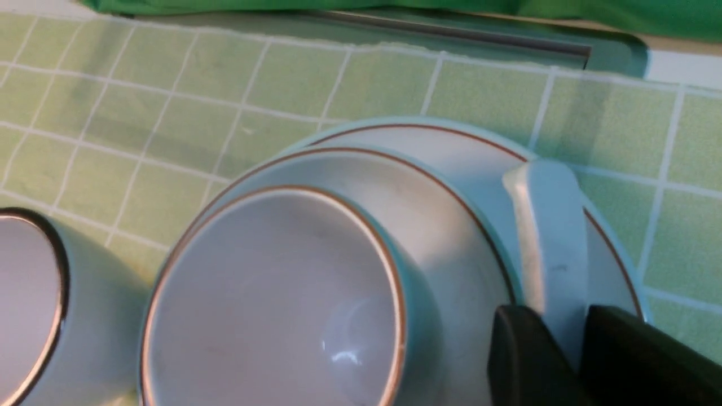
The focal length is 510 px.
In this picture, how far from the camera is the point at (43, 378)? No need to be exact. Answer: 164 mm
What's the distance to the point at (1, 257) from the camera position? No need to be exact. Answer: 193 mm
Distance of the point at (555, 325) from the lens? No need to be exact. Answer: 99 mm
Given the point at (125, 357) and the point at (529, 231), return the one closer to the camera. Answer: the point at (529, 231)
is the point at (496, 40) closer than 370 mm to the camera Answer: yes
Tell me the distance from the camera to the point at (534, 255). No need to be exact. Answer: 101 mm
